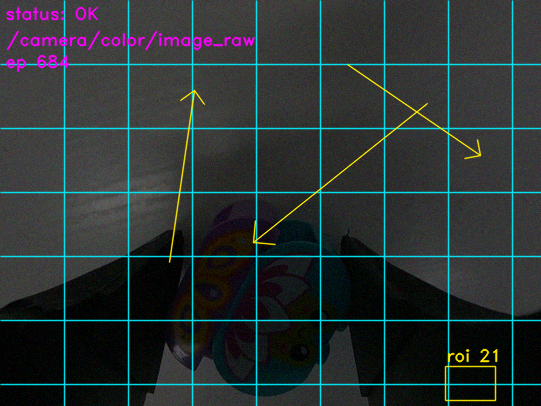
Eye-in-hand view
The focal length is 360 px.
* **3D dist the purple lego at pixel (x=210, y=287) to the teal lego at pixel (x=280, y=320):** 2.6 centimetres
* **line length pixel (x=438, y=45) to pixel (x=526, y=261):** 10.3 centimetres
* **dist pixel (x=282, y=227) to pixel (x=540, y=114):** 11.7 centimetres
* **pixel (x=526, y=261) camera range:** 15.8 centimetres
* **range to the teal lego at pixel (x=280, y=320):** 12.0 centimetres
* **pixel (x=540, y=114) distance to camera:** 14.6 centimetres
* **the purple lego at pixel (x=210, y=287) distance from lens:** 12.1 centimetres
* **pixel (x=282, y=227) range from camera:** 14.0 centimetres
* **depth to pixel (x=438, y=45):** 14.0 centimetres
